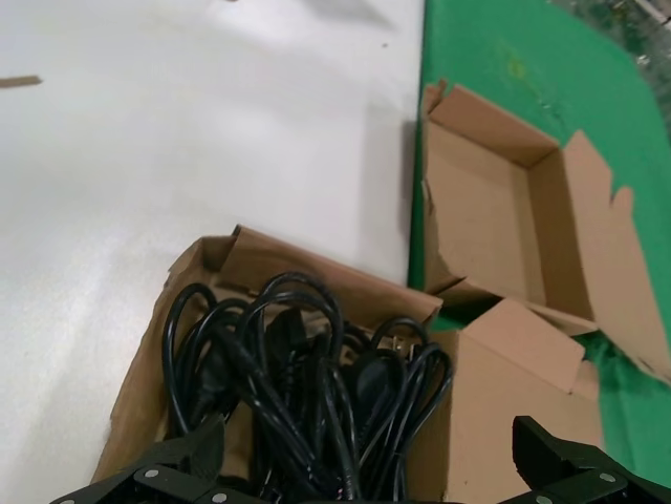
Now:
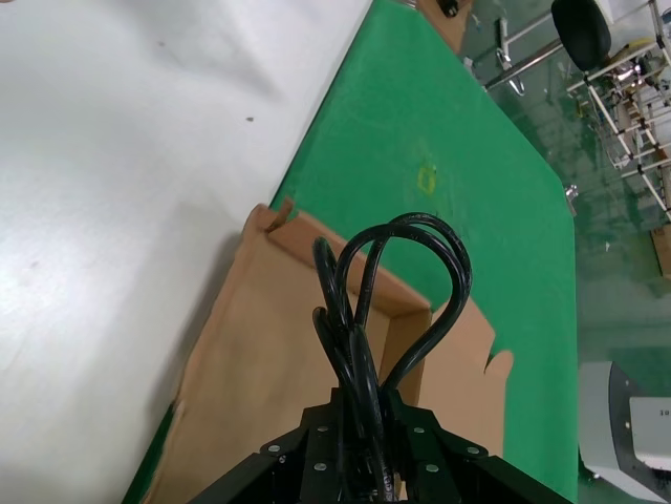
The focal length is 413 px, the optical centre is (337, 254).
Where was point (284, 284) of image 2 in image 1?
[450, 147]
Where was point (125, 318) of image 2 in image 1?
[367, 176]
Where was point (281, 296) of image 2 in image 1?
[451, 156]
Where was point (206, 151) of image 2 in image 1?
[368, 71]
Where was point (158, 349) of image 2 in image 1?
[392, 193]
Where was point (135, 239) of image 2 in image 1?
[353, 130]
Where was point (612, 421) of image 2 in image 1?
out of view
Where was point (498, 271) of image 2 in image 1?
[596, 131]
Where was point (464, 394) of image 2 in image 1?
[602, 219]
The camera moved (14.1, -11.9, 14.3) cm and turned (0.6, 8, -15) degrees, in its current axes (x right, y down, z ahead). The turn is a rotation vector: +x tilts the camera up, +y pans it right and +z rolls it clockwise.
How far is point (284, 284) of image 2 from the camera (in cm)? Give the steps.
Same point in image 1: (450, 147)
Lens distortion: small
Corrected for the turn = (450, 147) rotated by (-0.6, -8, 15) degrees = (413, 179)
Parallax in x = 413 - 284 = 129 px
Pixels from centre = 413 - 337 = 76 px
Depth = (focal length × move right - pixels from centre × move ahead) / parallax = (413 × 14.1 - 76 × 14.3) / 129 = (5823.3 - 1086.8) / 129 = 4736.5 / 129 = 36.7 cm
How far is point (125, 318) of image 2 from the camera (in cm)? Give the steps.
Same point in image 1: (367, 176)
Lens distortion: small
Corrected for the turn = (367, 176) rotated by (-0.6, -8, 15) degrees = (328, 184)
Parallax in x = 328 - 125 = 203 px
Pixels from centre = 328 - 337 = -9 px
Depth = (focal length × move right - pixels from centre × move ahead) / parallax = (413 × 14.1 - (-9) × 14.3) / 203 = (5823.3 - (-128.7)) / 203 = 5952 / 203 = 29.3 cm
